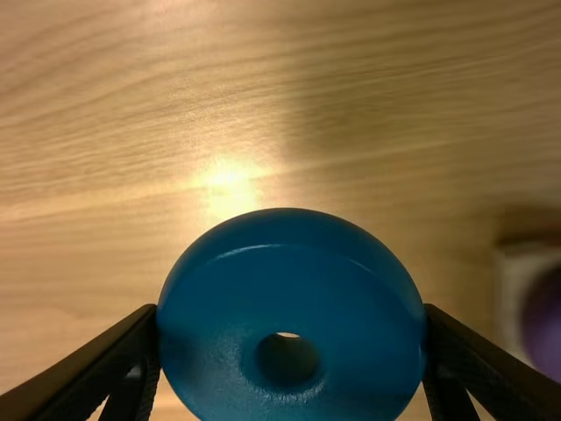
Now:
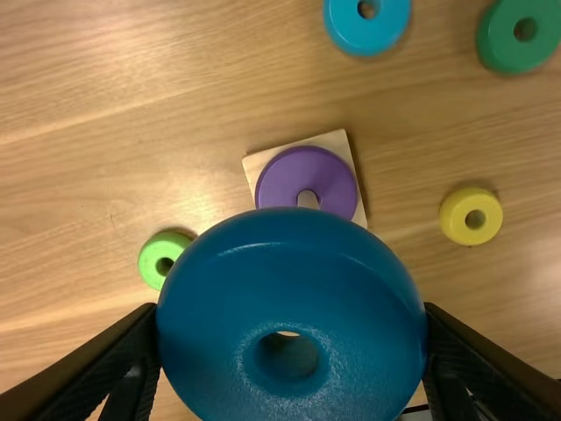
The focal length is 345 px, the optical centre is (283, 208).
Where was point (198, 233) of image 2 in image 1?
hidden
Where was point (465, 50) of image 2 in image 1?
out of view
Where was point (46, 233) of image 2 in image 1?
hidden
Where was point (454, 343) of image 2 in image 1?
on the gripper
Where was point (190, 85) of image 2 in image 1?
[435, 138]
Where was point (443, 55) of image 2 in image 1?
out of view
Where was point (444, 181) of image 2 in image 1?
out of view
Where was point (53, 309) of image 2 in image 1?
hidden
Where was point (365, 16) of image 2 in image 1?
out of view
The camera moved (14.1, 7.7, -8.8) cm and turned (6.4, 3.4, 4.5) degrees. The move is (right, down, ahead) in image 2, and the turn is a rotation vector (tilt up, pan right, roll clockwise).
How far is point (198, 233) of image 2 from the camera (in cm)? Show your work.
Match in image 1: hidden, so can't triangulate
Estimated depth ≈ 30.4 cm
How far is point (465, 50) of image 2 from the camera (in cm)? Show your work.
Match in image 1: out of view, so can't triangulate
Estimated depth ≈ 26.5 cm
